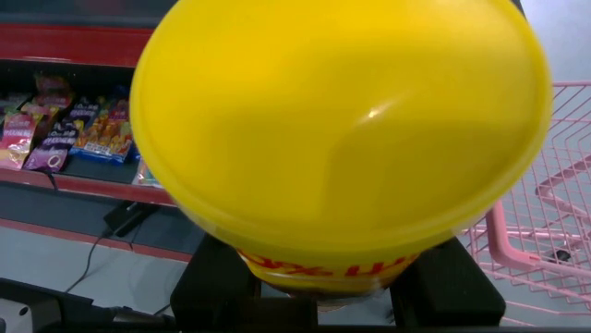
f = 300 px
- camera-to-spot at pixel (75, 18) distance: 13.5 inches.
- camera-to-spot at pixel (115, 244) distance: 43.1 inches.
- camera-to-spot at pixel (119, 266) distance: 44.4 inches.
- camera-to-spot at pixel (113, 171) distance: 29.2 inches.
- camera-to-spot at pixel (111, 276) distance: 44.0 inches.
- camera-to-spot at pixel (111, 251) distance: 45.6 inches.
